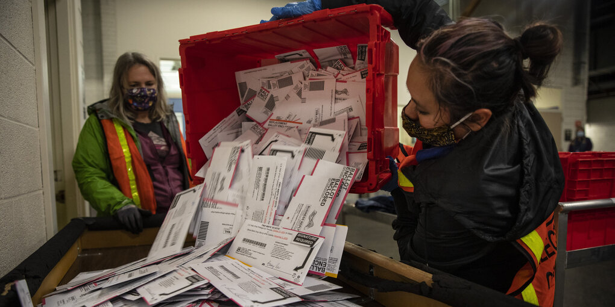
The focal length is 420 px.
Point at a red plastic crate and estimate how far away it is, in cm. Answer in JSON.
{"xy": [286, 37], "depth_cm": 115.4}
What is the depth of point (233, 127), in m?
1.383
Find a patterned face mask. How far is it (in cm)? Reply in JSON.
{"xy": [432, 133], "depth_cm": 86.0}
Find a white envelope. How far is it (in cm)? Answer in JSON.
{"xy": [276, 250], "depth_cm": 92.7}
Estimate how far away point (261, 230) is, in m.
0.989
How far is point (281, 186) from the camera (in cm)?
107.5
